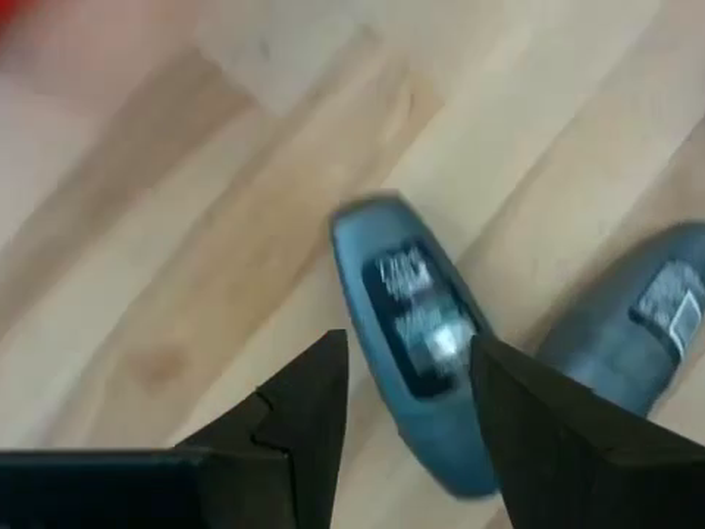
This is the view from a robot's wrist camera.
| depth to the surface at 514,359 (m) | 0.089 |
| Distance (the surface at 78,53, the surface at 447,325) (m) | 0.151 |
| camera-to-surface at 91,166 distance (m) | 0.163 |
